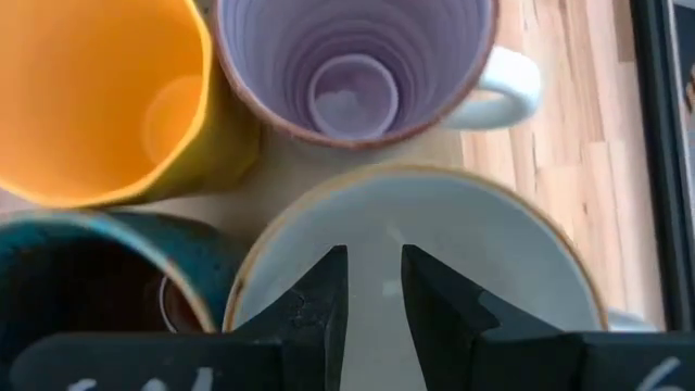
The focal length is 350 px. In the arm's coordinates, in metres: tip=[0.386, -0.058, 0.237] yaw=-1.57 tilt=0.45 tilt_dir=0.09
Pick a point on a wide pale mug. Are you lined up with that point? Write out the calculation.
Wide pale mug: at (456, 223)
Spot straight below the gripper: (366, 238)
Gap right in the image ~ 0.025 m
Gap up in the image ~ 0.011 m
Image right, in the arm's axes = (cos(yaw), sin(yaw)) = (cos(-1.57), sin(-1.57)) = (0.001, -1.000)
Image up, in the arm's axes = (-sin(yaw), cos(yaw)) = (1.000, 0.001)
Move = gap right * image right + gap up * image up = 0.025 * (0.001, -1.000) + 0.011 * (1.000, 0.001) = (0.011, -0.025) m
Goal = tip + move = (0.386, -0.058) + (0.011, -0.025) = (0.397, -0.083) m
Length of the move = sqrt(0.011**2 + (-0.025)**2) = 0.027 m
Lined up (within 0.02 m)? 0.027 >= 0.02, so no
